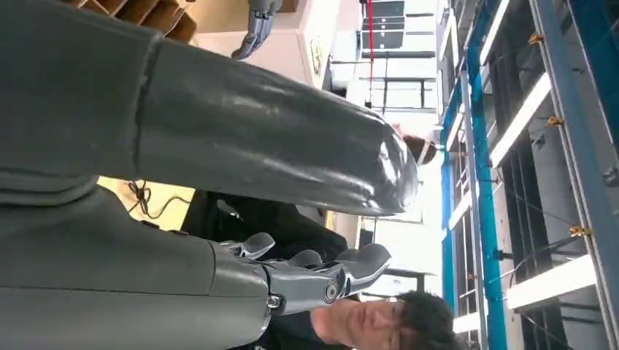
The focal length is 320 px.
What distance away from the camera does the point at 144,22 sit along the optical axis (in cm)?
40.0
